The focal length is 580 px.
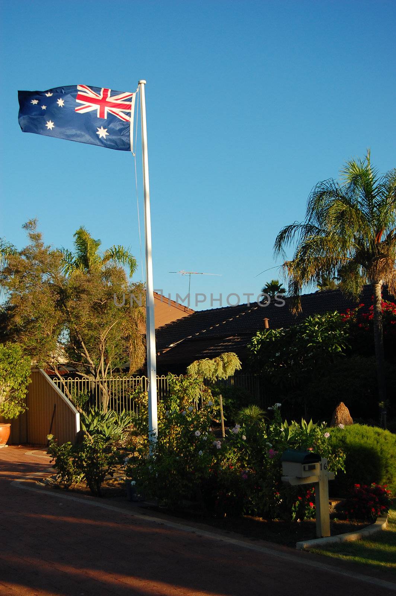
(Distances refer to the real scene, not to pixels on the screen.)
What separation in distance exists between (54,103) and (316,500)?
27.0 feet

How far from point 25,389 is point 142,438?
8172 mm

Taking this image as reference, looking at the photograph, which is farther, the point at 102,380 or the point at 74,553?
the point at 102,380

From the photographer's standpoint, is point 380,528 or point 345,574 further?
point 380,528

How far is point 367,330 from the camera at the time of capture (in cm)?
1848

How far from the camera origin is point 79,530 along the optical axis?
23.7ft

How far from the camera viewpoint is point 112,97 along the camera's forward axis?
11305 millimetres

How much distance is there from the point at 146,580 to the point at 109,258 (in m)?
19.7

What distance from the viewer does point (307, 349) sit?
1848 cm

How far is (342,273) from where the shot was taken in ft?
52.3

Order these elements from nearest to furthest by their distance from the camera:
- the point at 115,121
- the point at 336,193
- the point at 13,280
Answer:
the point at 115,121
the point at 336,193
the point at 13,280

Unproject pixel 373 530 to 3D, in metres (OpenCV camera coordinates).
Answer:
(2.19, 2.89, 7.29)

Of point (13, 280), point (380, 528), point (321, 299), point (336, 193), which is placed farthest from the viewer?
point (321, 299)

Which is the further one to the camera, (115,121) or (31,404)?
(31,404)

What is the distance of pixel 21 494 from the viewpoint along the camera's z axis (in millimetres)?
9664

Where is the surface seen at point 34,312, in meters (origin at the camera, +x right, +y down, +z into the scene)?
(-5.30, 0.46, 18.92)

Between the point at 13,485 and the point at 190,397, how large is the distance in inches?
142

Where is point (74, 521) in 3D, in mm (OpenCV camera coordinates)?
(-1622, 2933, 7688)

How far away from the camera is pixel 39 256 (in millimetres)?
19484

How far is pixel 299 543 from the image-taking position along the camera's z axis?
6.64 meters

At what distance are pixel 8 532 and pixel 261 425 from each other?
362cm

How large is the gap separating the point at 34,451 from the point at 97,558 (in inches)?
401

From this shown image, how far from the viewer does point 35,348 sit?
63.1 ft
